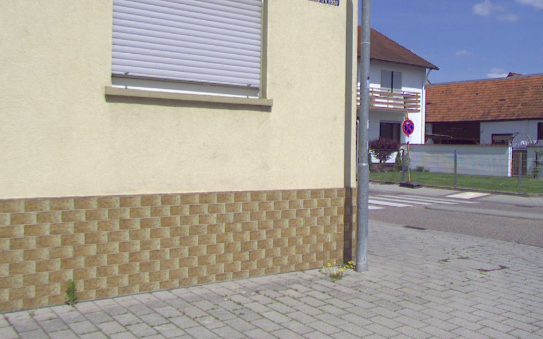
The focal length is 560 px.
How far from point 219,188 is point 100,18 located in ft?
6.51

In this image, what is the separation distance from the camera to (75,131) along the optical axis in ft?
16.7

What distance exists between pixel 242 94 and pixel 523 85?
111ft

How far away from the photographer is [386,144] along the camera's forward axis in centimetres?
2862

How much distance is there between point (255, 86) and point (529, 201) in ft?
41.5

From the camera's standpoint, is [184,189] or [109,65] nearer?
[109,65]

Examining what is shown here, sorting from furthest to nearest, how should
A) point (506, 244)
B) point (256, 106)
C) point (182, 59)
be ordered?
point (506, 244)
point (256, 106)
point (182, 59)

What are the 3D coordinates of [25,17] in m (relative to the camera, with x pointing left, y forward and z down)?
(2.10, 4.81, -1.25)

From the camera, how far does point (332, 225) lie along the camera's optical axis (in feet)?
21.8

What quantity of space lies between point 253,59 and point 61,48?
2.03 metres

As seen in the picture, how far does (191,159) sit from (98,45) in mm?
1376

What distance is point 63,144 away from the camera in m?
5.03

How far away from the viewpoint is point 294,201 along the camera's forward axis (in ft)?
20.8

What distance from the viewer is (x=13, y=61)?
477 centimetres

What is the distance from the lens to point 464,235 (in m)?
9.60

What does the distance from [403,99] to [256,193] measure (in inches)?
1083

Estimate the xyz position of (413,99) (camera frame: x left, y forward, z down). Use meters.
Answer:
(-8.05, 30.89, -3.80)

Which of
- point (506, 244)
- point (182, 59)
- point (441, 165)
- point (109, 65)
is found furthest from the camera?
point (441, 165)

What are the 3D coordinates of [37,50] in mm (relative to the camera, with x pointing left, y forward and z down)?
(2029, 4883, -998)

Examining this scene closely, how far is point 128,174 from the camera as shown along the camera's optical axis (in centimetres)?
537

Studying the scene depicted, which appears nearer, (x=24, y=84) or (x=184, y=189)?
(x=24, y=84)

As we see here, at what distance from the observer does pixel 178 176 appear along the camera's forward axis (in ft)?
18.5

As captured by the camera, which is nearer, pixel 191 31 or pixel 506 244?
pixel 191 31
